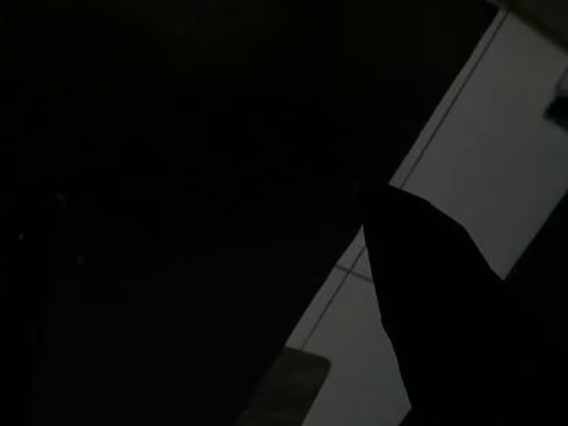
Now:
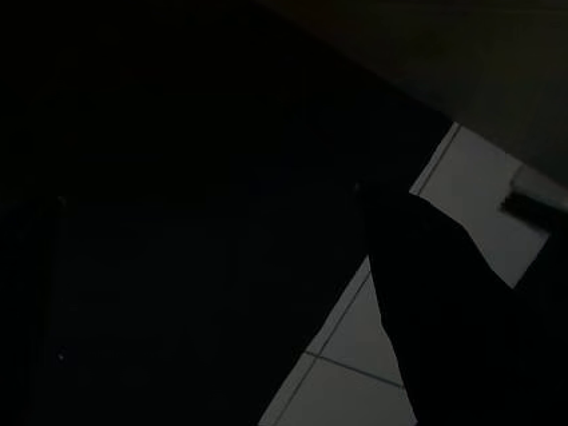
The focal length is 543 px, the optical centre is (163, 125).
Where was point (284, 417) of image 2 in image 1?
[312, 338]
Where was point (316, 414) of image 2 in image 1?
[345, 337]
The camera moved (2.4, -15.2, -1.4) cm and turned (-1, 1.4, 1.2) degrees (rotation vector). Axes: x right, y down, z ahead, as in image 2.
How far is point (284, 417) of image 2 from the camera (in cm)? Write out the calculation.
Match in image 1: (312, 338)
Lens distortion: small
Corrected for the turn = (312, 338) rotated by (1, -1.4, -1.2) degrees = (301, 323)
Disparity in y = 323 - 417 = -94 px
Pixels from centre = 323 - 125 = 198 px
Depth = (focal length · move down - pixels from centre · move ahead) / disparity = (543 · (-15.2) - 198 · (-1.4)) / (-94) = (-8253.6 - (-277.2)) / (-94) = -7976.4 / (-94) = 84.9 cm
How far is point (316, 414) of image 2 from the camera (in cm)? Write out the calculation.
Match in image 1: (345, 337)
Lens distortion: small
Corrected for the turn = (345, 337) rotated by (1, -1.4, -1.2) degrees = (333, 321)
Disparity in y = 321 - 414 = -93 px
Pixels from centre = 321 - 125 = 196 px
Depth = (focal length · move down - pixels from centre · move ahead) / disparity = (543 · (-15.2) - 196 · (-1.4)) / (-93) = (-8253.6 - (-274.4)) / (-93) = -7979.2 / (-93) = 85.8 cm
